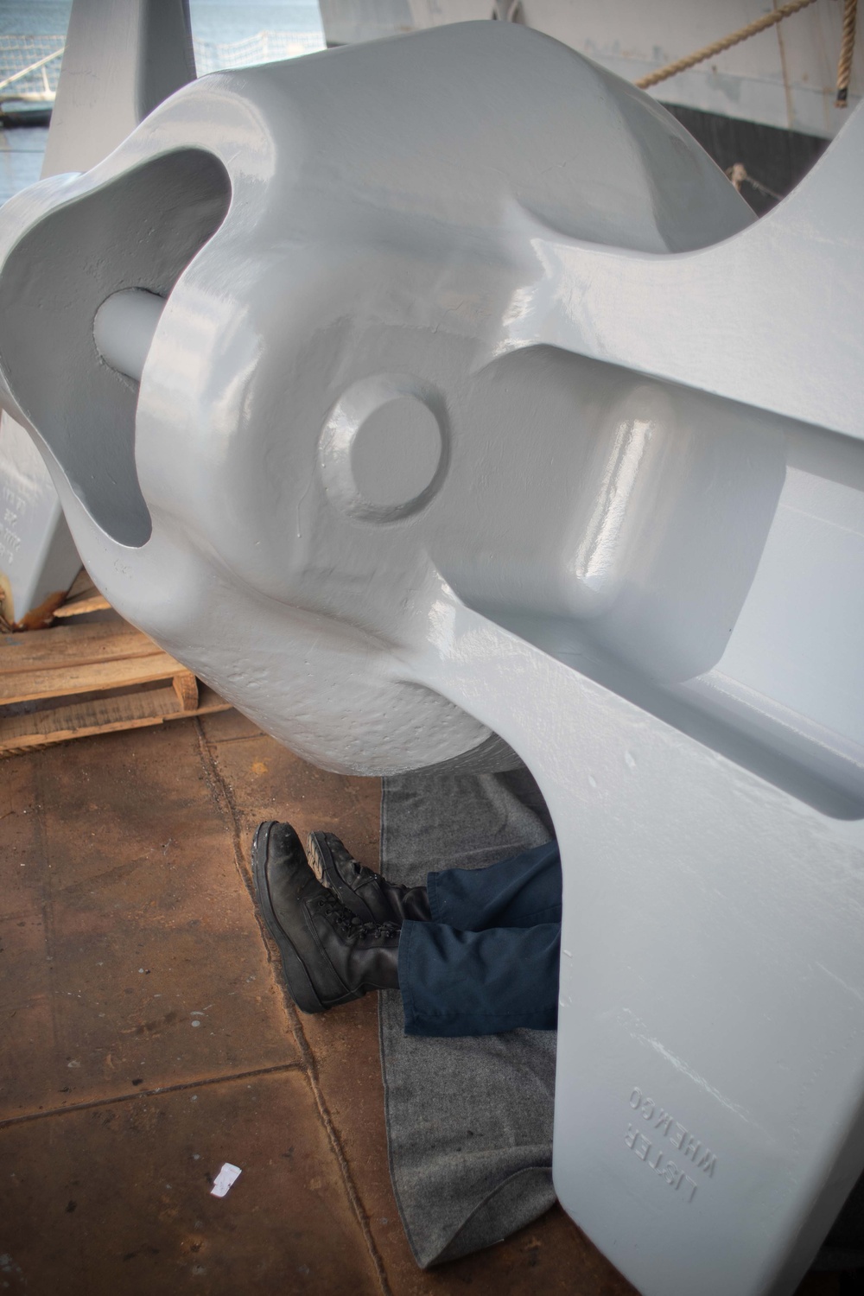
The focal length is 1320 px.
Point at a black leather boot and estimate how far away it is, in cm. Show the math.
Location: (318, 928)
Edge pixels: (256, 832), (363, 994)
Size in the image = √((363 − 256)² + (994 − 832)²) = 194 px
Real size ≈ 31.2 cm
Depth = focal length × real size / size in the image = 1320 × 31.2 / 194 = 212.3 cm
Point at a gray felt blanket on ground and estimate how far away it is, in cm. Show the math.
Location: (465, 1080)
Edge pixels: (457, 765), (469, 1251)
Size in the image = √((469 − 457)² + (1251 − 765)²) = 486 px
Real size ≈ 73.4 cm
Depth = focal length × real size / size in the image = 1320 × 73.4 / 486 = 199.4 cm
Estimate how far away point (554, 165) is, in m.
1.722
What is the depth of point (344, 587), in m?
1.725
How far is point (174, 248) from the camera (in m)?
2.194
